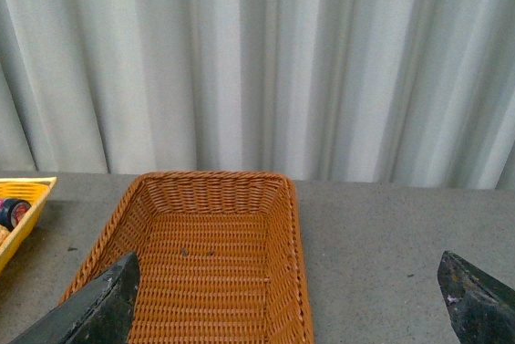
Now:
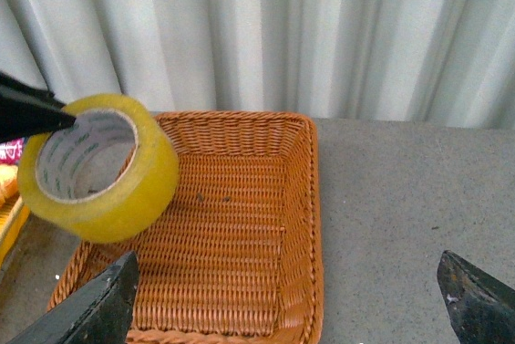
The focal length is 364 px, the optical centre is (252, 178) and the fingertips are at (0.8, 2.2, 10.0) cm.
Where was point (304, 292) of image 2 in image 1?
[294, 335]
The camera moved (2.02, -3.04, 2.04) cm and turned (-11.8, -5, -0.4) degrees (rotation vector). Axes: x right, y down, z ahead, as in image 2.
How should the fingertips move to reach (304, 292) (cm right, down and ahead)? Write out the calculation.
Same point in image 1: (294, 335)
Lens distortion: small
With the camera's turn undone = (294, 335) rotated by (11.8, 5, 0.4) degrees = (322, 254)
Parallax in y = 254 − 292 = -38 px
Pixels from centre = 254 − 178 = 76 px
Depth = (focal length × move down − pixels from centre × move ahead) ÷ parallax = (364 × (-3.04) − 76 × 2.04) ÷ (-38) = (-1106.56 − 155.04) ÷ (-38) = -1261.6 ÷ (-38) = 33.2 cm
Right of the camera = (x − centre x) × depth ÷ focal length = (304 − 252) × 33.2 ÷ 364 = 4.7 cm
Down from the camera = (y − centre y) × depth ÷ focal length = (292 − 178) × 33.2 ÷ 364 = 10.4 cm
Offset = (right, down, depth) − fingertips = (4.7, 10.4, 33.2) − (0.8, 2.2, 10.0) = (3.9, 8.2, 23.2) cm
Would the fingertips close on that exact spot? no
